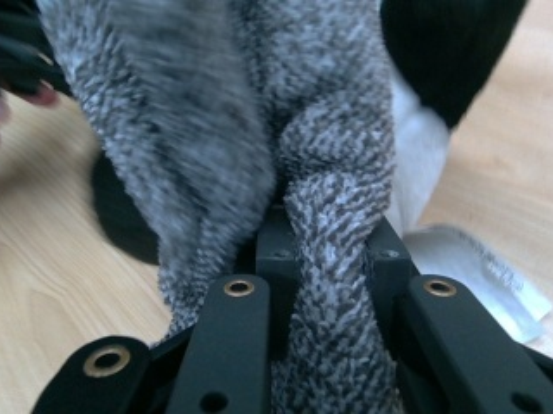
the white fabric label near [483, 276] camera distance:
6.7 inches.
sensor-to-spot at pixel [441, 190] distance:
7.8 inches.
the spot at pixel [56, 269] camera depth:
9.5 inches.
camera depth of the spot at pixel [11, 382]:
8.3 inches.
